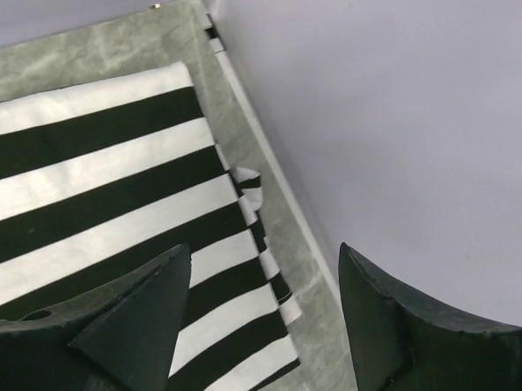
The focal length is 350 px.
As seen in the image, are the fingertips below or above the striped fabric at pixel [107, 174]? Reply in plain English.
The fingertips appear below the striped fabric at pixel [107, 174] in the image.
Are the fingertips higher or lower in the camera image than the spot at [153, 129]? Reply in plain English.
The fingertips are lower in the camera image.
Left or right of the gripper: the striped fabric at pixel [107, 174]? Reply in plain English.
From the hand's current position, the striped fabric at pixel [107, 174] is to the left.
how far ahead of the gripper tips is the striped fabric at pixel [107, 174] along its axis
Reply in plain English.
The approach-axis offset between the TCP and the striped fabric at pixel [107, 174] is 5 centimeters.
